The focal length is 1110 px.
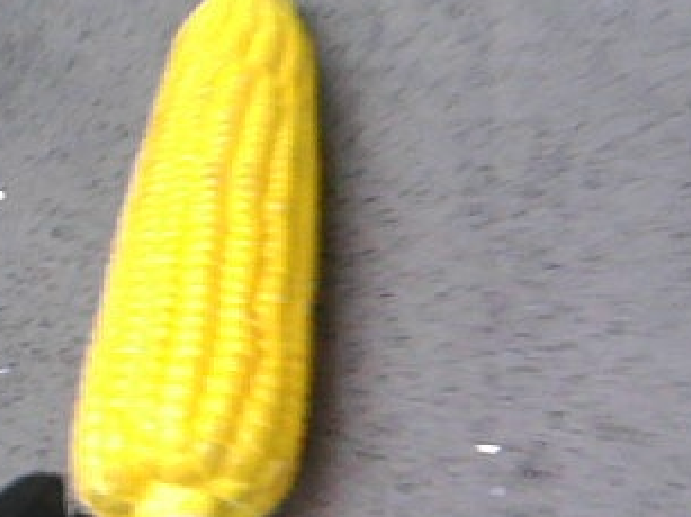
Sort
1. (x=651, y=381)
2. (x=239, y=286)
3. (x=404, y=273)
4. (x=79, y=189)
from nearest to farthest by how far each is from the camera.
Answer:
(x=239, y=286), (x=651, y=381), (x=404, y=273), (x=79, y=189)

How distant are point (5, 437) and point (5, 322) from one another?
1.36 inches

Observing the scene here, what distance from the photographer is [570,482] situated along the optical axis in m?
0.267

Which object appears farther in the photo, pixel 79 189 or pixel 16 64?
pixel 16 64

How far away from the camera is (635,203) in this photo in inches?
12.32

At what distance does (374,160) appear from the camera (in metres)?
0.330

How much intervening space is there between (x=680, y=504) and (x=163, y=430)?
0.123m

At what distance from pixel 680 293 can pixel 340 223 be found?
97 mm

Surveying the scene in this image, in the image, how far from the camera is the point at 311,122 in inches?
11.93

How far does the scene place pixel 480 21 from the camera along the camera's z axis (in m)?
0.361

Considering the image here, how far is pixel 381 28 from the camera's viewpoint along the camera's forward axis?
0.363 metres

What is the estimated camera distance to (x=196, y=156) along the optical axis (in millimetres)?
275

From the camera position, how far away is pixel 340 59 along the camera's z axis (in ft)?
1.166

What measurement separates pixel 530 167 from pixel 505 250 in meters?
0.031

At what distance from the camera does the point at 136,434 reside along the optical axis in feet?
0.774

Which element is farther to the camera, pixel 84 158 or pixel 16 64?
pixel 16 64

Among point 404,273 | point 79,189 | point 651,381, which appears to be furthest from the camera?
point 79,189

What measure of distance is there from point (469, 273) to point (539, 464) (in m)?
0.059

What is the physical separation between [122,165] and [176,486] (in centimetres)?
12.9

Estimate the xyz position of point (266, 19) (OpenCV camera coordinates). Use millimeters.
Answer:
(-22, -67, 312)

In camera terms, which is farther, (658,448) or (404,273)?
(404,273)

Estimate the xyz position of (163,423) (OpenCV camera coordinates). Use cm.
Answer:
(-3.8, 3.4, 23.4)

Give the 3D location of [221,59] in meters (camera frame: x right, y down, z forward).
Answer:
(-0.033, -0.053, 0.297)
